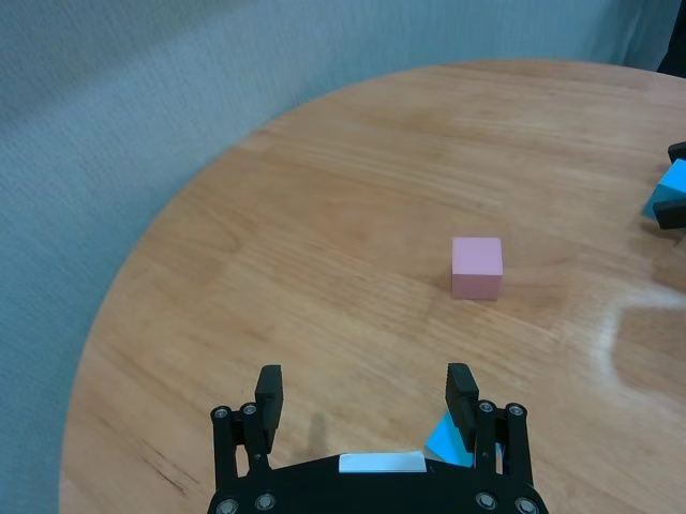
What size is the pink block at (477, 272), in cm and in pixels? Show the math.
Real size ≈ 4.1 cm
Opposite edges: (477, 238), (477, 299)
Apparent size = 299 − 238 = 61 px
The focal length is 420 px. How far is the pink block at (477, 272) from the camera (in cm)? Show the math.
Depth = focal length × real size ÷ apparent size = 420 × 4.1 ÷ 61 = 28.2 cm
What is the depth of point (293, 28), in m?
0.428
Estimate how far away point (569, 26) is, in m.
0.846
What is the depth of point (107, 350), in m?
0.318
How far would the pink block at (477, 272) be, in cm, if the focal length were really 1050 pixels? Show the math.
Depth = focal length × real size ÷ apparent size = 1050 × 4.1 ÷ 61 = 70.6 cm
